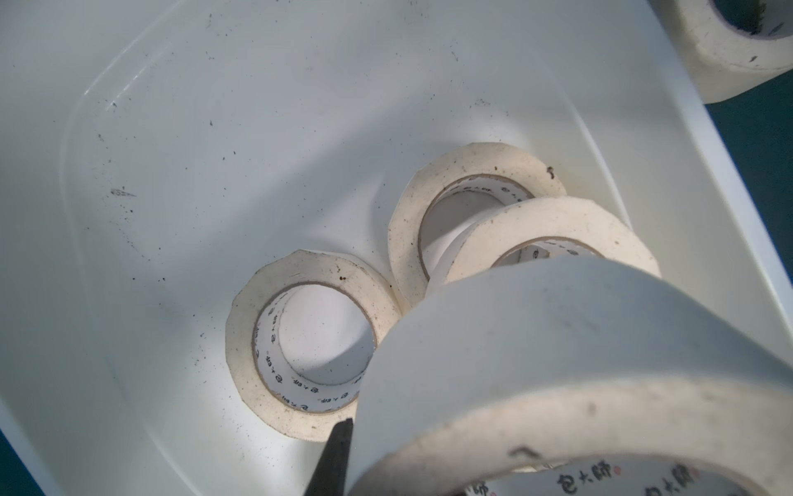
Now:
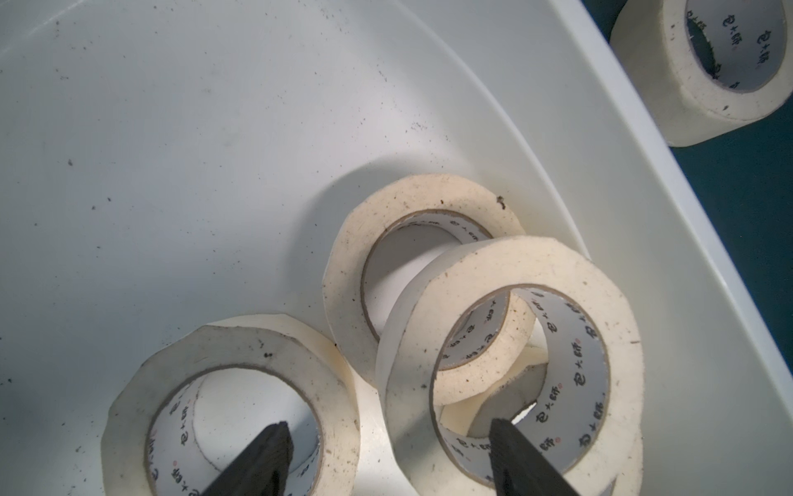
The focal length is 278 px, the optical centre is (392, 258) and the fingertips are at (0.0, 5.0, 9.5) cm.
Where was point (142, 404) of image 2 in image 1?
[254, 301]
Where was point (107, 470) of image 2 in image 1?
[228, 344]
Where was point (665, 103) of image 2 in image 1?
[687, 63]
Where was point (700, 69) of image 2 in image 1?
[721, 21]
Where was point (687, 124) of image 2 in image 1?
[712, 80]
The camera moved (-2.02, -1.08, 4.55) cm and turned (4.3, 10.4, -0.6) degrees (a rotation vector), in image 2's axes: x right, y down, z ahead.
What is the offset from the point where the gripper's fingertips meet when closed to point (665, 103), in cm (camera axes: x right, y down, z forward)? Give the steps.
In image 1: (687, 63)
Lens distortion: small
With the camera's turn undone = (687, 63) rotated by (-4.3, -10.4, 0.6) degrees = (588, 120)
Shift in x = 588 - 665 = -77 px
Pixels from centre = 588 - 392 = 196 px
Depth = (focal length * move right - pixels from centre * move ahead) / shift = (278 * (-2.02) - 196 * 4.55) / (-77) = (-561.56 - 891.8) / (-77) = -1453.36 / (-77) = 18.9 cm
Right of the camera: about 18.6 cm
Down from the camera: about -10.0 cm
From the fingertips = (right, down, depth) - fingertips = (18.6, -10.0, 18.9) - (0.0, 5.0, 9.5) = (18.6, -15.0, 9.4) cm
Between the fingers? no
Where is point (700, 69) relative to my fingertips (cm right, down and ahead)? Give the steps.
In image 1: (721, 21)
Lens distortion: small
With the camera's turn undone = (721, 21) rotated by (-4.3, -10.4, 0.6) degrees = (610, 91)
Shift in x = 610 - 700 = -90 px
Pixels from centre = 610 - 392 = 218 px
Depth = (focal length * move right - pixels from centre * move ahead) / shift = (278 * (-2.02) - 218 * 4.55) / (-90) = (-561.56 - 991.9) / (-90) = -1553.46 / (-90) = 17.3 cm
Right of the camera: about 19.2 cm
Down from the camera: about -11.2 cm
From the fingertips = (right, down, depth) - fingertips = (19.2, -11.2, 17.3) - (0.0, 5.0, 9.5) = (19.2, -16.2, 7.8) cm
Between the fingers? no
